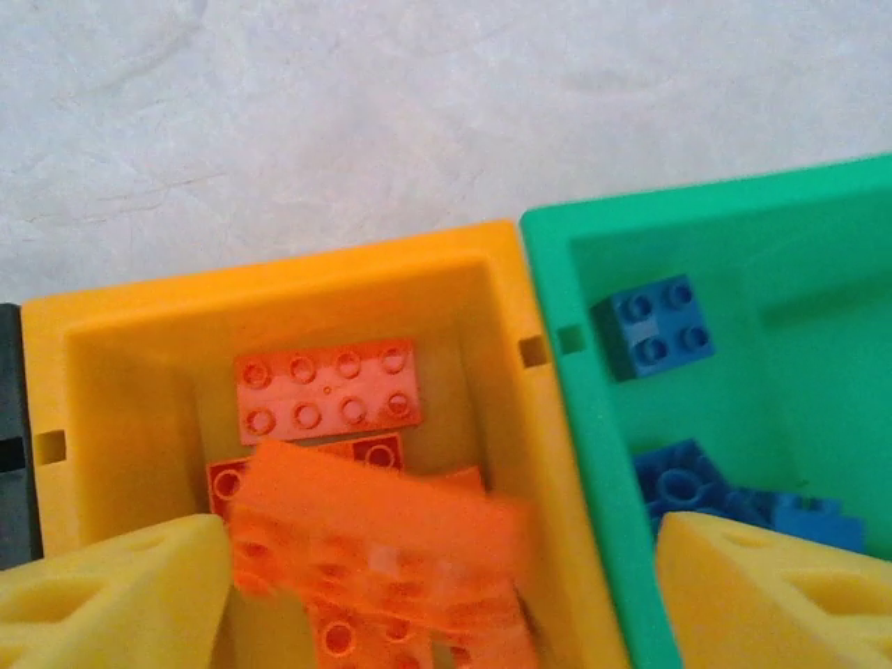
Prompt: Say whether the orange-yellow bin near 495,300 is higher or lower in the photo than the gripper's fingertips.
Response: higher

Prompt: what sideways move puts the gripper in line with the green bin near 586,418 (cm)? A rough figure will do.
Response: 3 centimeters to the right

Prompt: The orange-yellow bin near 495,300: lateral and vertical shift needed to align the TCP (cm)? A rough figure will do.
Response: 1 centimeter to the right, 2 centimeters up

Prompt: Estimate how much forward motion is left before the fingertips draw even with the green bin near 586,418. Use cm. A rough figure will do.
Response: 4 centimeters

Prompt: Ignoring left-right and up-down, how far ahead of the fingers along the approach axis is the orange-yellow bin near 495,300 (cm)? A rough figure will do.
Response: 6 centimeters

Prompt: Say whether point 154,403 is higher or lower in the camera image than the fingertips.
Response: higher

